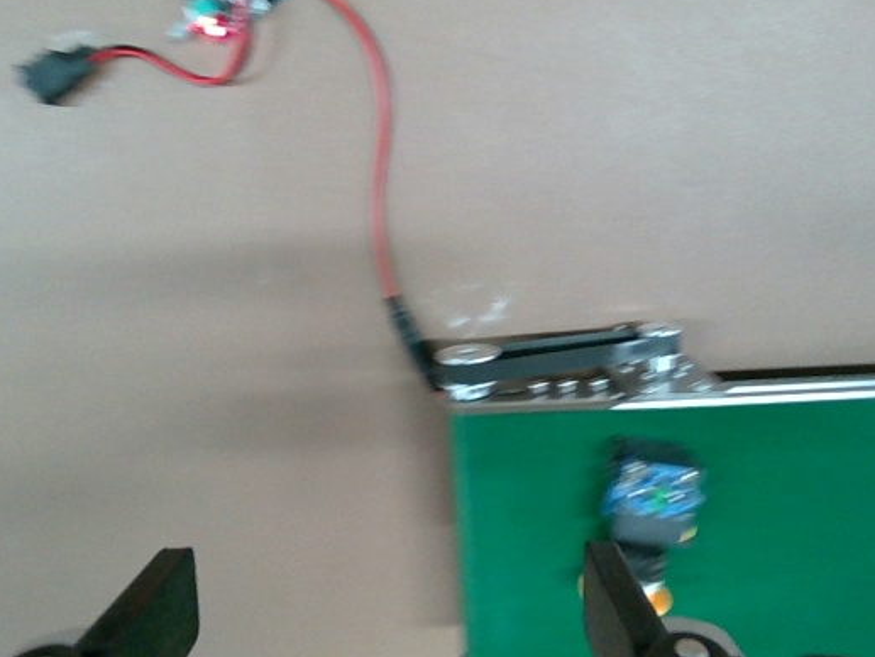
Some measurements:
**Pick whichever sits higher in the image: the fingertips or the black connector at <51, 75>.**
The black connector at <51, 75>

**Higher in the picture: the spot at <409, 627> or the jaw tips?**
The jaw tips

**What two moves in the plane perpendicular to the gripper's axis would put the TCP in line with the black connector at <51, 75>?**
Left by 18.9 cm, then up by 16.9 cm

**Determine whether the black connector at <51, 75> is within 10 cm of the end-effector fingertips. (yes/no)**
No

